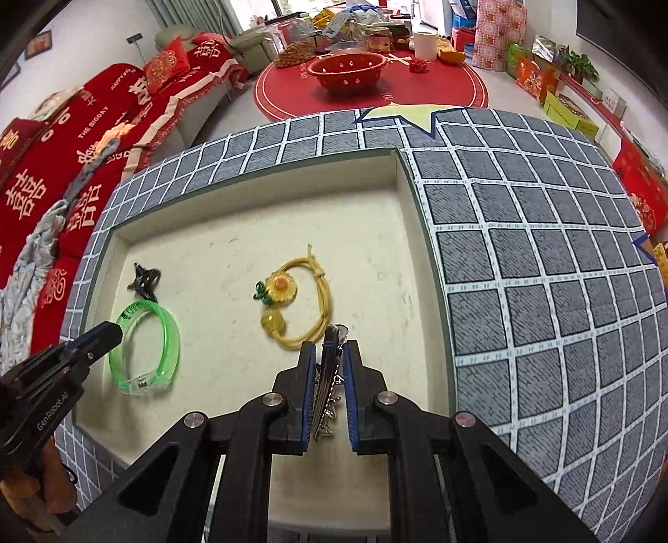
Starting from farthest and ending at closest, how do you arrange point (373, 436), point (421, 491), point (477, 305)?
point (477, 305) → point (373, 436) → point (421, 491)

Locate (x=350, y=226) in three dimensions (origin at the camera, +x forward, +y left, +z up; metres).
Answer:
(0.169, -0.016, 0.039)

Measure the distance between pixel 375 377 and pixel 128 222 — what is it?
0.860ft

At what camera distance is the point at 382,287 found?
14.8 centimetres

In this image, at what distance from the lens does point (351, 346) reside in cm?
10.7

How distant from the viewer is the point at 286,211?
186 millimetres

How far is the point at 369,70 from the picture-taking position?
38.5cm

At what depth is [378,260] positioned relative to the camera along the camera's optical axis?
0.155m

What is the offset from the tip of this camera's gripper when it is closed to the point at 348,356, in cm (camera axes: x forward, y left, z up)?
(-2.9, -0.7, 0.8)

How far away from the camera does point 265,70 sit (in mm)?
701

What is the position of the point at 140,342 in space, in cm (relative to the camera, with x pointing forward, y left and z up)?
(16.9, 15.5, -4.7)

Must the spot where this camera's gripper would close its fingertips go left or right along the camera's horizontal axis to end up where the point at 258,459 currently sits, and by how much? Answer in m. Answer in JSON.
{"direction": "left", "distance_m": 0.018}

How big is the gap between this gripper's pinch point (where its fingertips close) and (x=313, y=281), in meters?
0.049

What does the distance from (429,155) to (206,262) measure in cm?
20.3

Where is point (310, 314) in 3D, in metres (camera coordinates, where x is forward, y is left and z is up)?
(0.150, 0.010, -0.017)

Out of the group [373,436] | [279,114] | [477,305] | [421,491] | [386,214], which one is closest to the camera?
[421,491]

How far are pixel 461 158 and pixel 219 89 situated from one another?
1.890m

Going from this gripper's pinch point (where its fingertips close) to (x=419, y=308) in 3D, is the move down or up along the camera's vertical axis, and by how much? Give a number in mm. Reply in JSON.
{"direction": "up", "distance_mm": 24}

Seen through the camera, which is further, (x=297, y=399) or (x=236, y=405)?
(x=236, y=405)

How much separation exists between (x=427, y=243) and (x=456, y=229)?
2.07 inches

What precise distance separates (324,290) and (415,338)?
0.058 m

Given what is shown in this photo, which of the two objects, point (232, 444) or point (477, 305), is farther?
point (477, 305)

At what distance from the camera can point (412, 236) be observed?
146 mm

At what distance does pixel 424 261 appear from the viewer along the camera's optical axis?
12.8 centimetres

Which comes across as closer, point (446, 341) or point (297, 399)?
point (297, 399)

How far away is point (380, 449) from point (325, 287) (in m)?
0.099

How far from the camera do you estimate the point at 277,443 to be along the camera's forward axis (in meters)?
0.061
